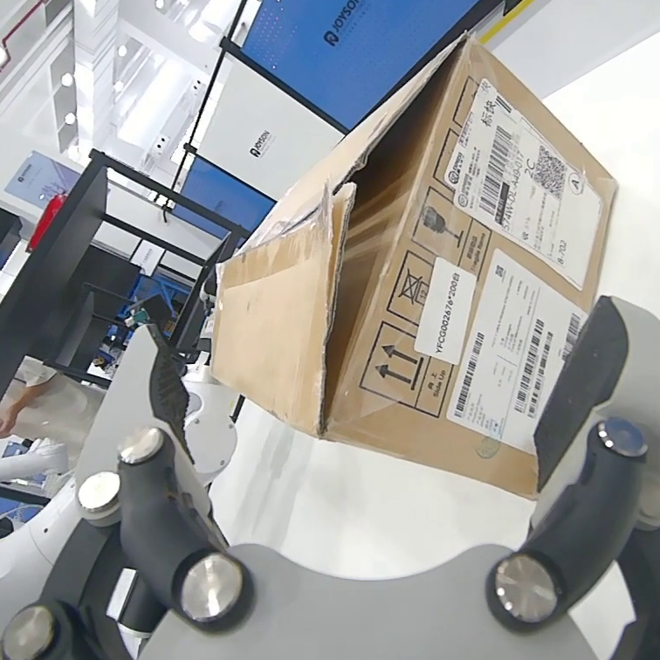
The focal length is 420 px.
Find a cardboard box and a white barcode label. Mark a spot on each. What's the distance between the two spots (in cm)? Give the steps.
Cardboard box: at (407, 305), depth ≈ 21.3 cm
White barcode label: at (516, 360), depth ≈ 25.3 cm
Gap across the image ≈ 7.5 cm
Depth gap = 25.3 - 21.3 = 4.0 cm
Total distance = √(gap across the image² + depth gap²) = √(7.5² + 4.0²) = 8.5 cm
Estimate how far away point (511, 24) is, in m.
2.005
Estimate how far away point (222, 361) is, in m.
0.392
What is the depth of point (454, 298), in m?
0.229
